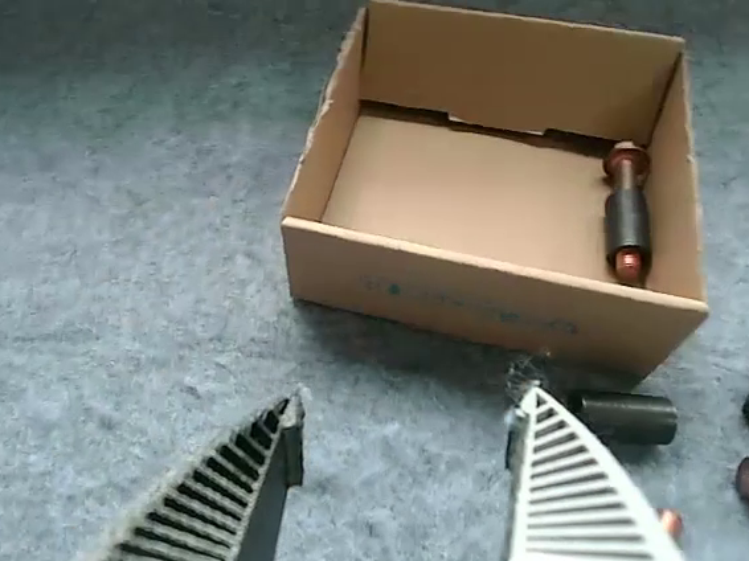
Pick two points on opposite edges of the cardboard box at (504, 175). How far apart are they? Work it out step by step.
True size ≈ 15.4 cm
Edge pixels: (308, 137), (699, 213)
Size in the image = sqrt((699 - 308)^2 + (213 - 137)^2) = 398 px
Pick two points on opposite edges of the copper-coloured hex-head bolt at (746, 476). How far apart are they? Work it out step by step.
True size ≈ 1.5 cm
Edge pixels: (746, 458), (746, 500)
Size in the image = 500 - 458 = 42 px
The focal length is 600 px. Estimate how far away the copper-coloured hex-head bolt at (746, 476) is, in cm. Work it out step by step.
Distance from the camera = focal length * true size / size in the image = 600 * 1.5 / 42 = 21.4 cm
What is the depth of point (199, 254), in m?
0.283
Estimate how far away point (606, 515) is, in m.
0.089
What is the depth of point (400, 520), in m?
0.215
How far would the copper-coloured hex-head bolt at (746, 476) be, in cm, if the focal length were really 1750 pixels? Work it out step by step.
Distance from the camera = focal length * true size / size in the image = 1750 * 1.5 / 42 = 62.5 cm
